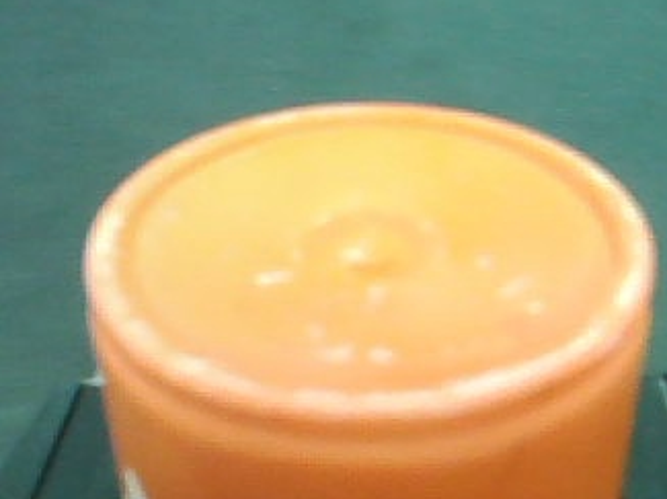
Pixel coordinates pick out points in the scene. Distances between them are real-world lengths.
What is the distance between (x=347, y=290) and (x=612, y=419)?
21 millimetres

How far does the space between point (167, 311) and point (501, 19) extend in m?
0.36

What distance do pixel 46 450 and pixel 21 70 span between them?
32.1cm

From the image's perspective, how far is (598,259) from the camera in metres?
0.08

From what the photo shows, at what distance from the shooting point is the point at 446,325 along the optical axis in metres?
0.07

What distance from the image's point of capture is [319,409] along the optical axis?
66mm

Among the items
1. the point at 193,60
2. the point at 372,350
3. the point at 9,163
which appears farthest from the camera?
the point at 193,60

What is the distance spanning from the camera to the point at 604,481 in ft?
0.25

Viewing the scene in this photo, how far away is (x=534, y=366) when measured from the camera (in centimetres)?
6.8

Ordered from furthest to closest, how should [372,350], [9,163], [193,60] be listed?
1. [193,60]
2. [9,163]
3. [372,350]

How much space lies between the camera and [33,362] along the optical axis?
30.4 cm

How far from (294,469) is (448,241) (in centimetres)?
2.2

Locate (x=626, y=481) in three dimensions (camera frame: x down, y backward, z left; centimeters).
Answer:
(2.0, -8.8, -2.5)

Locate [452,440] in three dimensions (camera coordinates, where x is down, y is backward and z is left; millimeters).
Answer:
(12, -67, -8)

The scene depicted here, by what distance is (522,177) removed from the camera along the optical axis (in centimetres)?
8.4

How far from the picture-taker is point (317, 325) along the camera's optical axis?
7.1 centimetres

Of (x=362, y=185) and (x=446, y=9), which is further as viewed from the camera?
(x=446, y=9)

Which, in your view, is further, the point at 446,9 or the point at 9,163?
the point at 446,9

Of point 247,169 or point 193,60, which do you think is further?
point 193,60

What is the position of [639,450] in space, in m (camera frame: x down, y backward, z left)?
(0.018, -0.091, -0.027)

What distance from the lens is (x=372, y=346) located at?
0.229ft

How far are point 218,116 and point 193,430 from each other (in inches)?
12.29

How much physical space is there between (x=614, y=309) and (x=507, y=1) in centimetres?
36.6
